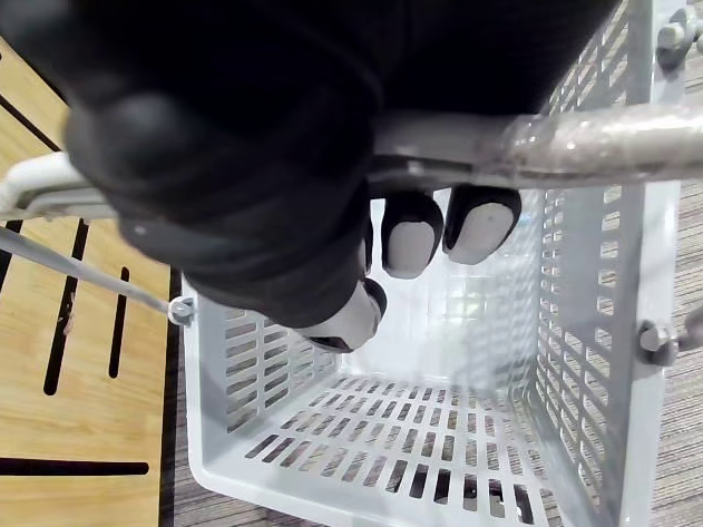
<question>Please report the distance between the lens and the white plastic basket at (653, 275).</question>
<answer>0.135m</answer>
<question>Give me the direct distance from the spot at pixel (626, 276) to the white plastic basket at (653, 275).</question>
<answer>0.014m</answer>
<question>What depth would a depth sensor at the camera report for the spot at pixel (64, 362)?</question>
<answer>0.425m</answer>
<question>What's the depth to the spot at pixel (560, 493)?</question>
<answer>0.200m</answer>
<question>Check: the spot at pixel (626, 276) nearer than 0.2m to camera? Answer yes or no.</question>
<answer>yes</answer>
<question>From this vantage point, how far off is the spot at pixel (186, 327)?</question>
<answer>0.245m</answer>
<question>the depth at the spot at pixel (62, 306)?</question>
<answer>0.444m</answer>
